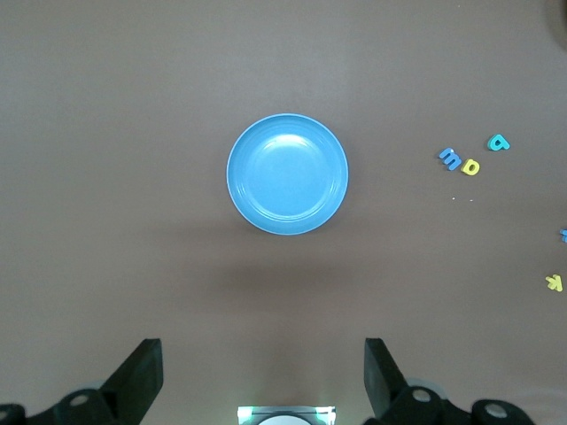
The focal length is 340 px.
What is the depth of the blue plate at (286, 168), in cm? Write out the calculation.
Real span ≈ 19.7 cm
Edges: (287, 113), (287, 234)
Span in pixels = 234 - 113 = 121 px
Depth = focal length · real span / span in pixels = 340 · 19.7 / 121 = 55.4 cm
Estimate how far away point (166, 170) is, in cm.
58.0
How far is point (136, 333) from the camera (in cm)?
64.1
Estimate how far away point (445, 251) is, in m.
0.620
